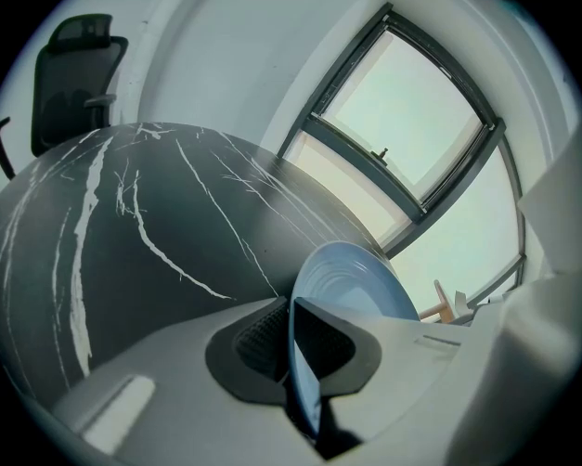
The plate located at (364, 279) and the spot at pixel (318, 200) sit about 22.9 centimeters from each other.
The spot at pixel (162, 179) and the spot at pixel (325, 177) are 78.5 centimeters apart.
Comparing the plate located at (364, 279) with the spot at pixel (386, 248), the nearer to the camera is the plate located at (364, 279).
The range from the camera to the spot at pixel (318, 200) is 35.7 centimeters.
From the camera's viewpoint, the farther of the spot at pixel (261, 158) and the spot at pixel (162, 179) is the spot at pixel (261, 158).
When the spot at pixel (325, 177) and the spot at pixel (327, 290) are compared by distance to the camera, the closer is the spot at pixel (327, 290).
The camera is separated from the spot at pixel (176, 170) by 15.9 centimeters.
